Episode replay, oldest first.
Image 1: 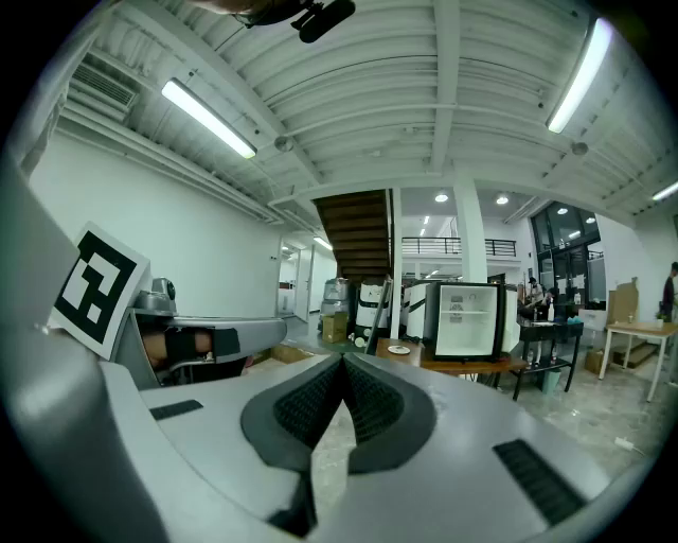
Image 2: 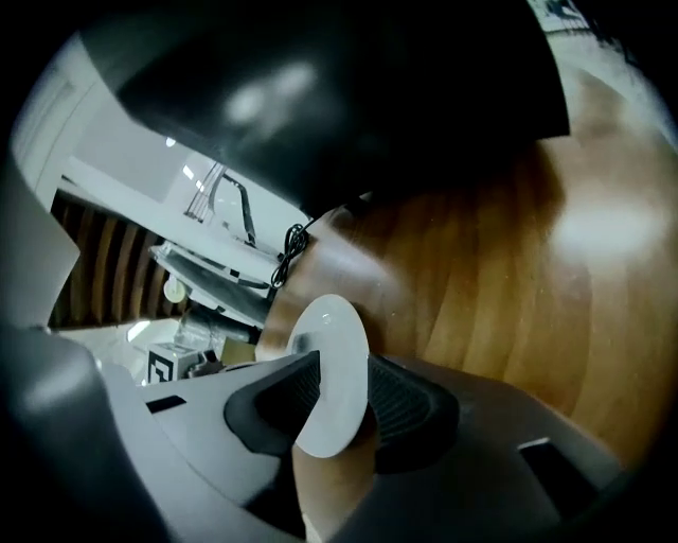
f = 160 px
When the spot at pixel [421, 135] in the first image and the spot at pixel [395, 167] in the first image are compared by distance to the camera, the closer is the spot at pixel [421, 135] in the first image.
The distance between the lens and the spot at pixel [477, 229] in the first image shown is 2.20 m.
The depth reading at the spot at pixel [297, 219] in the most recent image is 1.62 m.
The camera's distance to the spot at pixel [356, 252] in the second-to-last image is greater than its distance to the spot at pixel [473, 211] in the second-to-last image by 3.08 m.
